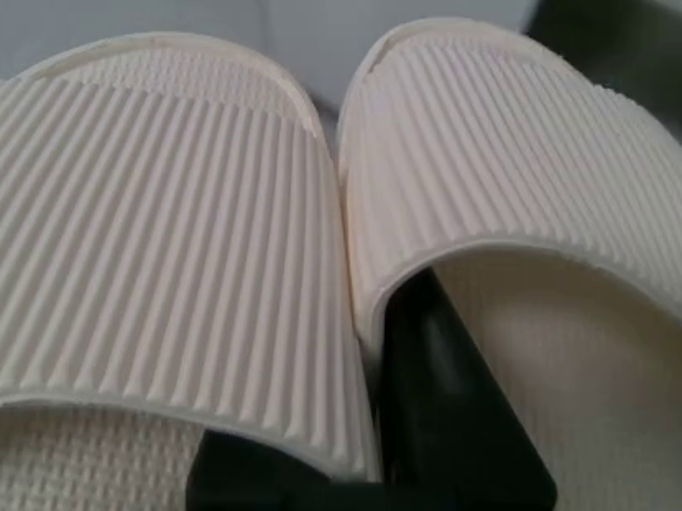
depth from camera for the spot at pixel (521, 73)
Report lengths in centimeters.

13.0 centimeters

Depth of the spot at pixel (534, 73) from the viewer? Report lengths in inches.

5.1 inches

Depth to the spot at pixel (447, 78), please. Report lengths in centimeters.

12.6 centimeters

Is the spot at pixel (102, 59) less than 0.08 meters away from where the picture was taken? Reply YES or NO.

NO

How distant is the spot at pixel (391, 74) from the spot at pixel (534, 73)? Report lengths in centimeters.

3.4 centimeters

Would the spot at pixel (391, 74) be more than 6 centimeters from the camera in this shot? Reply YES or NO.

YES

